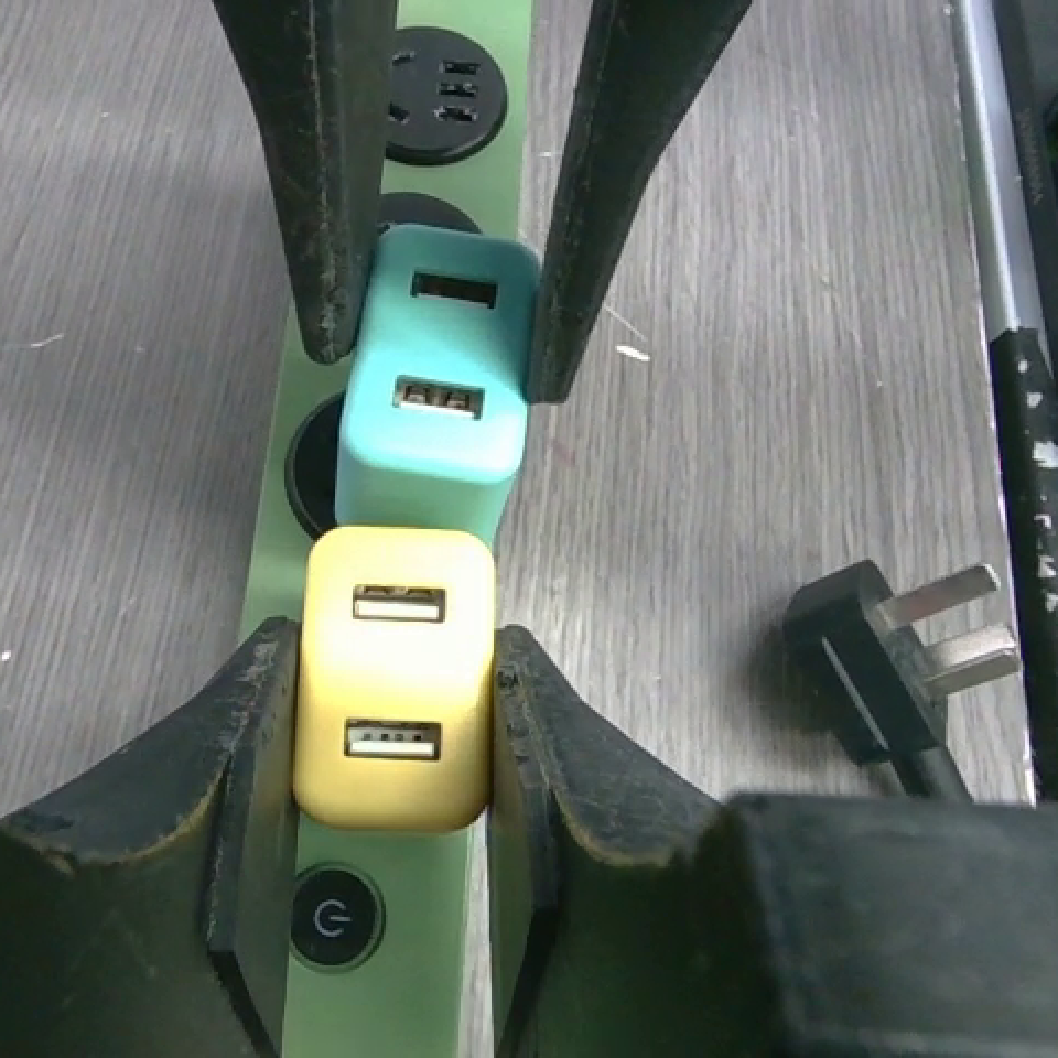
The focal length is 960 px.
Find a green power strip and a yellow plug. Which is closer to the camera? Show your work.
Green power strip: at (380, 1008), depth ≈ 15.2 cm
Yellow plug: at (393, 726), depth ≈ 12.4 cm
Comparison: 12.4 < 15.2
Answer: yellow plug
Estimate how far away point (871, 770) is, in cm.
20.7
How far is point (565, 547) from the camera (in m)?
0.220
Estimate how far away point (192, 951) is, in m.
0.069
